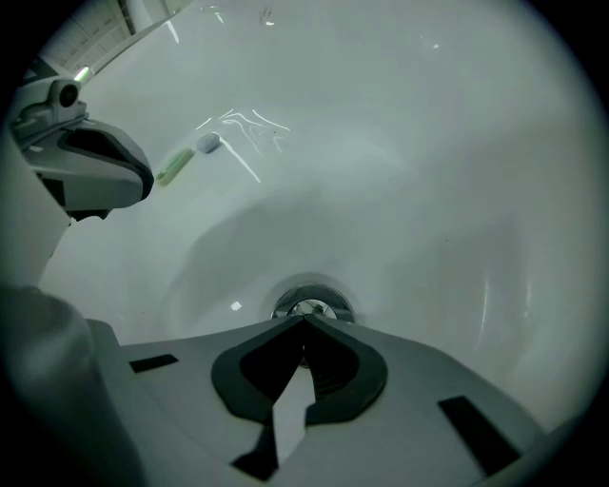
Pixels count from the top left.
Q1. which is nearer, point (343, 279) or point (265, 135)
Format: JSON
A1. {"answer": "point (343, 279)"}

Q2. If I'm looking through this camera, how far away is point (373, 172)? Report lengths in centimetres. Format: JSON
A2. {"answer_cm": 14.5}

Q3. Report the depth value at point (410, 169). Report lengths in centimetres. Format: JSON
A3. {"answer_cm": 13.8}

Q4. Next, the distance between point (357, 219) and point (373, 172). Report lengths in centimetres. Format: JSON
A4. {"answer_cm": 6.3}

Q5. For the log: distance between point (343, 279) and point (259, 247)? Report lengths in centimetres. Format: JSON
A5. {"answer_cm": 9.5}

Q6. How far does point (265, 135) sit from point (410, 169)? Report lengths in centimetres. Format: JSON
A6. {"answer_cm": 24.1}

Q7. How far does point (259, 247) lie from the point of view of this shot? Report lengths in centimetres. Format: JSON
A7. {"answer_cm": 15.5}

